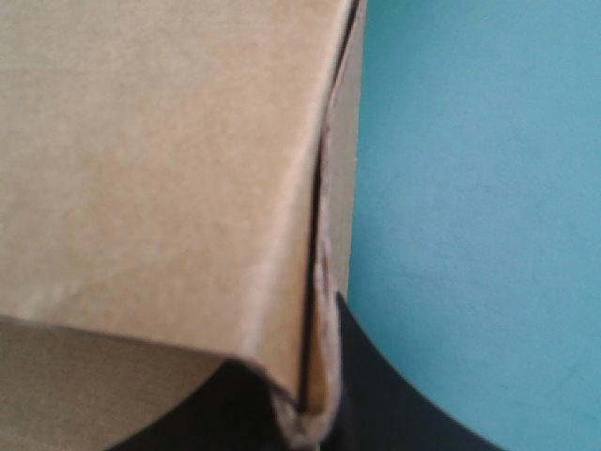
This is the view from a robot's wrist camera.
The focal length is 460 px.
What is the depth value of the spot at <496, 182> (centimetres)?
28.6 centimetres.
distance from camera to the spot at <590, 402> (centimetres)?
25.6 centimetres.
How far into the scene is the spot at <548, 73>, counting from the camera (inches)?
11.6 inches.
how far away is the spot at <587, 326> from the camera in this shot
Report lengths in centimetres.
26.3 centimetres.
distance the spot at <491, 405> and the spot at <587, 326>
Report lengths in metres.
0.070 metres.
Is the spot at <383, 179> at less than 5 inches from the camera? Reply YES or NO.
NO.
